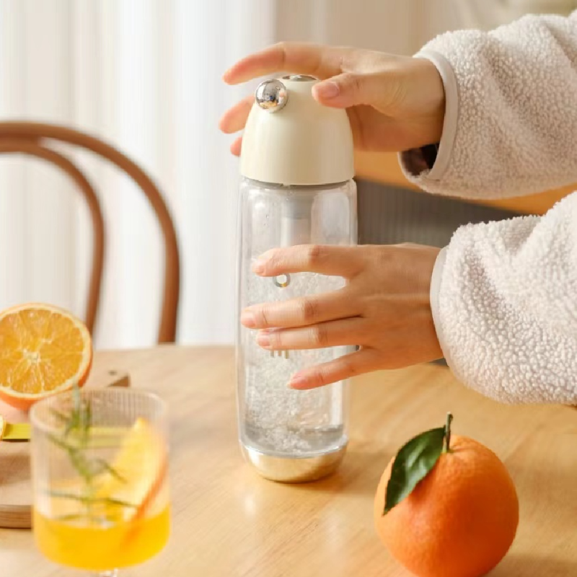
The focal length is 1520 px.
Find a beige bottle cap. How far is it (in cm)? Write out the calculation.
Pixel: (295, 137)
Edges: (253, 104), (351, 177)
Size in the image = sqrt((351 - 253)^2 + (177 - 104)^2) = 122 px
Real size: about 8.6 cm
Distance from the camera = focal length * real size / size in the image = 1520 * 8.6 / 122 = 107.1 cm
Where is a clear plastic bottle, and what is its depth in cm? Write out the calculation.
Pixel: (266, 226)
Edges: (286, 480), (298, 79)
Size in the image = sqrt((298 - 286)^2 + (480 - 79)^2) = 401 px
Real size: about 29.9 cm
Distance from the camera = focal length * real size / size in the image = 1520 * 29.9 / 401 = 113.3 cm
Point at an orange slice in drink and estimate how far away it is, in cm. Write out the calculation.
Pixel: (135, 472)
Edges: (118, 520), (151, 425)
Size in the image = sqrt((151 - 118)^2 + (520 - 425)^2) = 101 px
Real size: about 5.9 cm
Distance from the camera = focal length * real size / size in the image = 1520 * 5.9 / 101 = 88.8 cm
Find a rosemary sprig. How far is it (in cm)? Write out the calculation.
Pixel: (82, 456)
Edges: (72, 389), (99, 518)
Size in the image = sqrt((99 - 72)^2 + (518 - 389)^2) = 132 px
Real size: about 7.6 cm
Distance from the camera = focal length * real size / size in the image = 1520 * 7.6 / 132 = 87.5 cm
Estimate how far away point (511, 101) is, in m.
1.21
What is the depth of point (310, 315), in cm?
104.9
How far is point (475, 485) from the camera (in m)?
0.97
